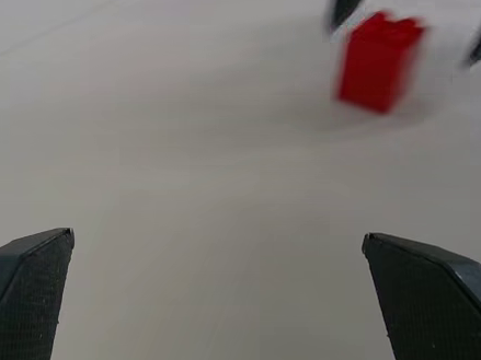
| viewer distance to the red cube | 0.225 metres |
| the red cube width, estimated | 0.036 metres |
